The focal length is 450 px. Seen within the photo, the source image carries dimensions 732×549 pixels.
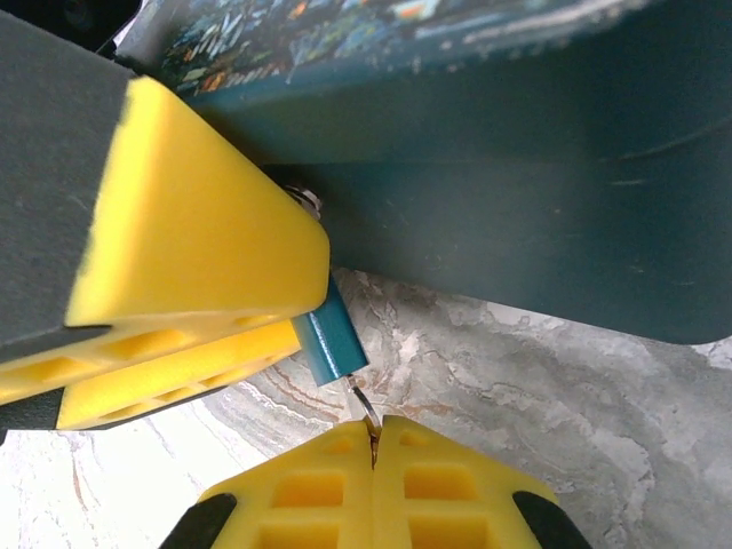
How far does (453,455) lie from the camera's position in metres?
0.07

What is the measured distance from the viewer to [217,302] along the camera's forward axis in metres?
0.06

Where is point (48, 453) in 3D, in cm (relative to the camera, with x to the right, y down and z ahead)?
(-14.1, 7.9, 19.6)

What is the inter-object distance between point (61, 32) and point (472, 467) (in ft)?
0.46

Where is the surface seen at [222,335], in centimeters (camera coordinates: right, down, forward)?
(-2.3, 1.0, 7.1)

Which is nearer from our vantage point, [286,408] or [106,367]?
[106,367]

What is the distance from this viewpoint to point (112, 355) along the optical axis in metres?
0.06

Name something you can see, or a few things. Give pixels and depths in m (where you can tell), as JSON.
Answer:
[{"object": "thin silvery key", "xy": [364, 405]}, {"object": "small blue padlock", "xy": [328, 344], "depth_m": 0.080}, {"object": "starry-night box", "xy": [515, 195]}]

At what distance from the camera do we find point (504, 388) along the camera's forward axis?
119mm

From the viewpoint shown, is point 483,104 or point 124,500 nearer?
point 483,104

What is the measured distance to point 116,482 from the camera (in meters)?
0.17

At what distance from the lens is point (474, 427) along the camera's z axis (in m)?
0.12

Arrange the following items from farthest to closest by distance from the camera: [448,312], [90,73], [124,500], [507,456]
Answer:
[124,500] > [448,312] > [507,456] > [90,73]

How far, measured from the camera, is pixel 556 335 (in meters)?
0.12

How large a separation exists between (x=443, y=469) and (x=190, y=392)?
6.2 cm

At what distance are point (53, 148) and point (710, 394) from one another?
13.1 centimetres

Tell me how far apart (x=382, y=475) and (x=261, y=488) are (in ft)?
0.06

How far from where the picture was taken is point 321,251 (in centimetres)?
7.9
